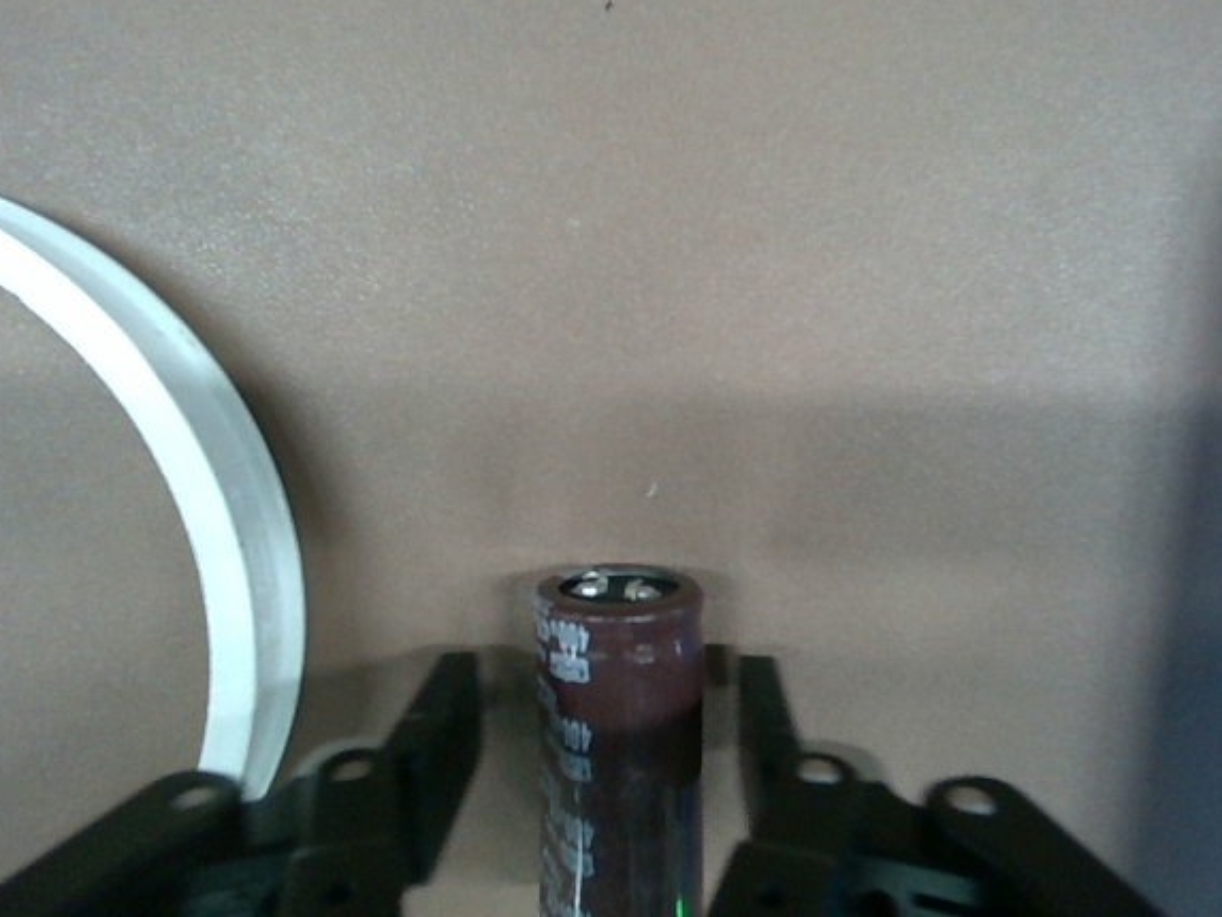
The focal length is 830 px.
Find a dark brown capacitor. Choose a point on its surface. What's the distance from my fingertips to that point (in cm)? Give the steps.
Where the fingertips would meet: pixel (605, 726), depth ≈ 16.4 cm
Dark brown capacitor: pixel (619, 728), depth ≈ 13.2 cm
Forward = object depth - fingertip depth = 13.2 - 16.4 = -3.2 cm
Right of the fingertips ≈ 0.4 cm
Down from the fingertips ≈ -1.2 cm
Total distance = √(forward² + right² + down²) = √((-3.2)² + 0.4² + (-1.2)²) = 3.4 cm
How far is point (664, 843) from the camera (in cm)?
13.7
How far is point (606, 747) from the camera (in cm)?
13.2
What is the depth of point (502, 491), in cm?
15.7
